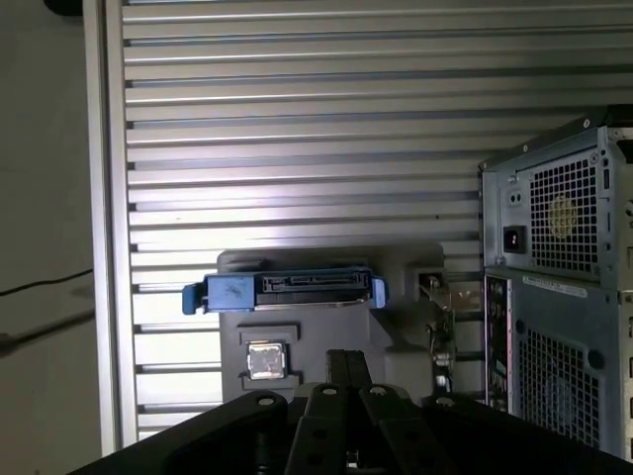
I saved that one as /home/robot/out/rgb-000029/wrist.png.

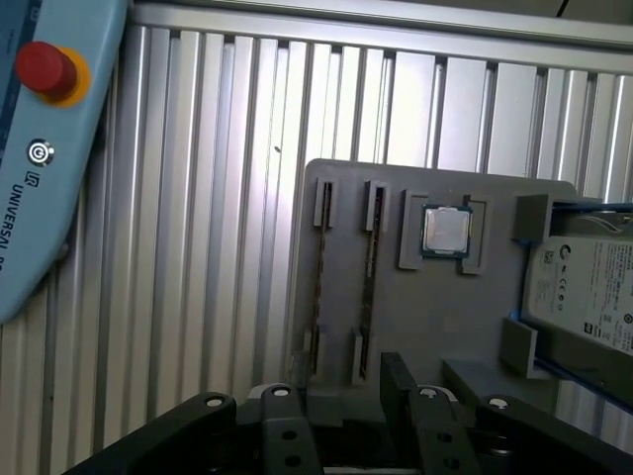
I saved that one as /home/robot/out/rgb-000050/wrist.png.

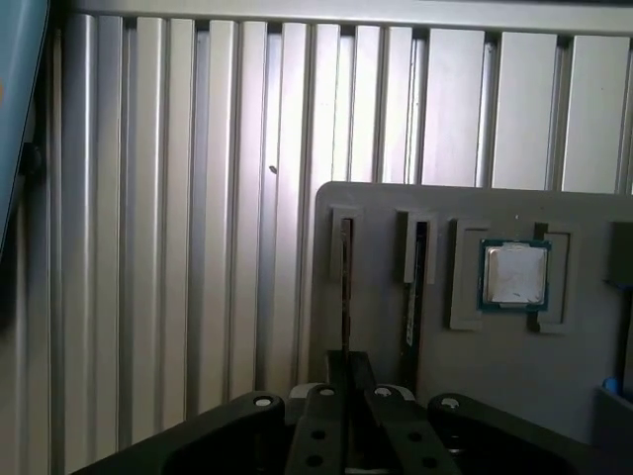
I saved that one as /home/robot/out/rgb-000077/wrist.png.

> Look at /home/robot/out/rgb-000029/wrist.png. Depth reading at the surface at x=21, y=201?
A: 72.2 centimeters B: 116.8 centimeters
B: 116.8 centimeters
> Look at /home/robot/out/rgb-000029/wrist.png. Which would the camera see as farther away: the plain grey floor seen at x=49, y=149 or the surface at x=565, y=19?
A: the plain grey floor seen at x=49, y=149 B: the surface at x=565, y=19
A: the plain grey floor seen at x=49, y=149
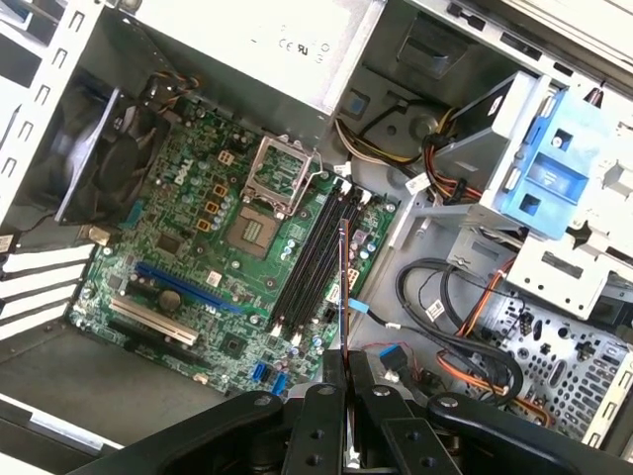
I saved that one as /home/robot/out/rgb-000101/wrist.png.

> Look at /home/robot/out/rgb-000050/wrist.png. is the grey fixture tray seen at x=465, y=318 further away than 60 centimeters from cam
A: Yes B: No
B: No
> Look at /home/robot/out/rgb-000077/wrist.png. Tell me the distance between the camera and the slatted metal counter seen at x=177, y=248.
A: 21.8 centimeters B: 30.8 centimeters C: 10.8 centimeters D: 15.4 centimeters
A: 21.8 centimeters
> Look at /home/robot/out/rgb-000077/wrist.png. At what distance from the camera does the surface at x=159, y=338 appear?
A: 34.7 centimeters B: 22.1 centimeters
B: 22.1 centimeters
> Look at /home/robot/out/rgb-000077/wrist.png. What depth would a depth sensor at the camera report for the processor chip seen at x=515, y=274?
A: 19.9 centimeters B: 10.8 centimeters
A: 19.9 centimeters
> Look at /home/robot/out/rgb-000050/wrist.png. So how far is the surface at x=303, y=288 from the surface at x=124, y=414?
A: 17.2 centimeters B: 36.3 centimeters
A: 17.2 centimeters
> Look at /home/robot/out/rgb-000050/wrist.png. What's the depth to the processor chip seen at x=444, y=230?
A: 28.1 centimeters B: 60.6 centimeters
A: 28.1 centimeters
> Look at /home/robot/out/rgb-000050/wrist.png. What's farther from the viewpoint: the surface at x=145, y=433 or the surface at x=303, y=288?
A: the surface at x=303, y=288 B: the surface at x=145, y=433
A: the surface at x=303, y=288
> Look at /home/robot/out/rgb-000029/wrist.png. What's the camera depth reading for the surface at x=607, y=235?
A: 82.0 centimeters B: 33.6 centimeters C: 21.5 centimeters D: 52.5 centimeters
C: 21.5 centimeters
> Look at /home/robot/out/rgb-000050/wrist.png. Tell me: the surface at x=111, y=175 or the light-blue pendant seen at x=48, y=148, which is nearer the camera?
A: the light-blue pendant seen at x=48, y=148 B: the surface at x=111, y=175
A: the light-blue pendant seen at x=48, y=148
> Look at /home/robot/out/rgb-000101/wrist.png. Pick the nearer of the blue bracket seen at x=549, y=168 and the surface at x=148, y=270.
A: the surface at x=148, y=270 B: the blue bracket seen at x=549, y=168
B: the blue bracket seen at x=549, y=168
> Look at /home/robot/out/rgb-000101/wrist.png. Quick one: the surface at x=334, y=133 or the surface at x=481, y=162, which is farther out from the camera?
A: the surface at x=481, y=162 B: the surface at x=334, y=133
B: the surface at x=334, y=133
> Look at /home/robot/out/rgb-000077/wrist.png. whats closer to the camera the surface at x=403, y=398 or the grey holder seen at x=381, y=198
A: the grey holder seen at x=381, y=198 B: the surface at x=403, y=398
B: the surface at x=403, y=398
